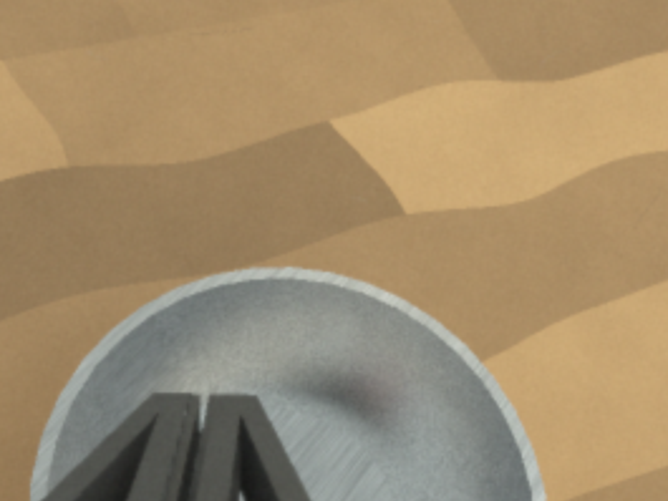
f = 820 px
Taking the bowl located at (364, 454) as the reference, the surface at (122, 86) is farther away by 5.6 centimetres.
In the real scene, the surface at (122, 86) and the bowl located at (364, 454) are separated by 13.6 centimetres, point to point.
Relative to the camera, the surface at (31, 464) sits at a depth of 18.6 centimetres.
